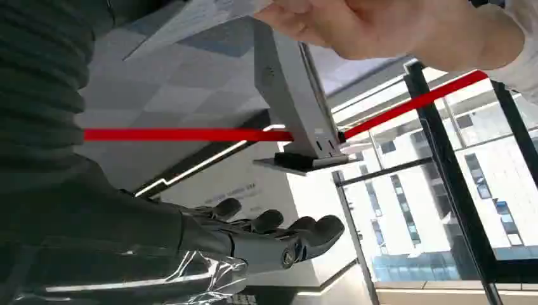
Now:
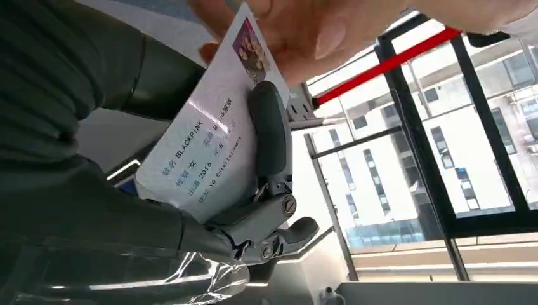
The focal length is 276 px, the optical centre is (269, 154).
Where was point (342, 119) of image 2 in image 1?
[368, 144]
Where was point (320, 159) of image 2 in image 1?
[345, 187]
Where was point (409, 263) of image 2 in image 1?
[441, 302]
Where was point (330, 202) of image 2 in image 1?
[353, 227]
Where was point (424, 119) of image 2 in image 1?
[457, 149]
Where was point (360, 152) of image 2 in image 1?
[387, 177]
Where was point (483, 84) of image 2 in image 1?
[522, 114]
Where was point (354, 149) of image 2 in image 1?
[381, 176]
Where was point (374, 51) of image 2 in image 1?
[404, 80]
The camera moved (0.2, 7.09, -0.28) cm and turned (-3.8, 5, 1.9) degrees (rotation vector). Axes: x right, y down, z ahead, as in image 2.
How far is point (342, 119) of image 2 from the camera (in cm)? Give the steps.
Same point in image 1: (368, 144)
Lens distortion: small
Corrected for the turn = (368, 144) rotated by (3.8, -5, -1.9) degrees = (341, 123)
Disparity in y = 123 - 119 = 4 px, too small to triangulate
Estimated depth ≈ 370.0 cm
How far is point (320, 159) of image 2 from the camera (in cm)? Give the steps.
Same point in image 1: (345, 187)
Lens distortion: small
Corrected for the turn = (345, 187) rotated by (3.8, -5, -1.9) degrees = (320, 166)
Disparity in y = 166 - 159 = 7 px, too small to triangulate
Estimated depth ≈ 391.9 cm
